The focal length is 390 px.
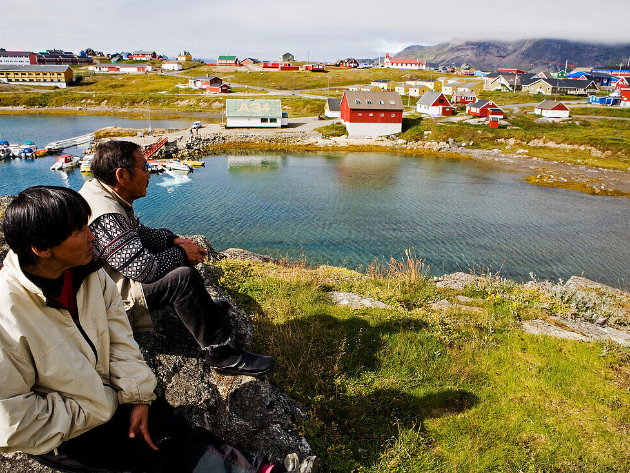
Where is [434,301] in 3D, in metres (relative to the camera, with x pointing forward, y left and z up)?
(7.42, -2.33, -1.25)

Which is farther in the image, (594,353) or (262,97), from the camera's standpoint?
(262,97)

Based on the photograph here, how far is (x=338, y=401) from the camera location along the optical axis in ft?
14.0

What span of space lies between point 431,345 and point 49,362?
4.63 metres

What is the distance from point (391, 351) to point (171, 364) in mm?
2812

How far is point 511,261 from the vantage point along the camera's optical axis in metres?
18.0

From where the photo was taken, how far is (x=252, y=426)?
11.7 feet

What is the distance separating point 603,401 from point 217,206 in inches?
953

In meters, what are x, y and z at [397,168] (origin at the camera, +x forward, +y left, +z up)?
(38.99, -8.39, 6.94)

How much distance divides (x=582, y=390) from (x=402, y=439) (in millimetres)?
2646

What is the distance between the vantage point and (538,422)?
14.0ft

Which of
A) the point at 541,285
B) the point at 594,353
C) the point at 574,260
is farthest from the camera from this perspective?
the point at 574,260

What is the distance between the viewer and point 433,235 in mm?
21220

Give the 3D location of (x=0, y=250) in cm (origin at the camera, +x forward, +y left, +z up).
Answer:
(598, 474, -21)

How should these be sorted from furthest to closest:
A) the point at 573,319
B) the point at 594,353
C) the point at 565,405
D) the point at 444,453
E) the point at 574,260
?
the point at 574,260 → the point at 573,319 → the point at 594,353 → the point at 565,405 → the point at 444,453

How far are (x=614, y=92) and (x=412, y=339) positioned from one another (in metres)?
97.2

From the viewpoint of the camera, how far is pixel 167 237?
474cm

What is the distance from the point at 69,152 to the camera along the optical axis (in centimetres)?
4446

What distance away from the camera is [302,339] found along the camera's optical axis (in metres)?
5.05

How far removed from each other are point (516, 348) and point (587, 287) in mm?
6056

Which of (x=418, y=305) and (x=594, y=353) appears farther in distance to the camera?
(x=418, y=305)

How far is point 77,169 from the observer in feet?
125

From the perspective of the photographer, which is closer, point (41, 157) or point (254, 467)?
point (254, 467)
